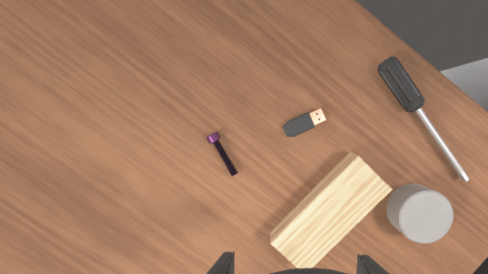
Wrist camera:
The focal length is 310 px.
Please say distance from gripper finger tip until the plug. Approx. 15.6 centimeters
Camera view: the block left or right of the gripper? Right
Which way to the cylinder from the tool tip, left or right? Right
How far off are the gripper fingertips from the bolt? Approx. 15.5 centimeters
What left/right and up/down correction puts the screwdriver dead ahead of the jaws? 11.0 centimeters right; 8.3 centimeters up
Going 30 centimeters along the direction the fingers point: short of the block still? Nope
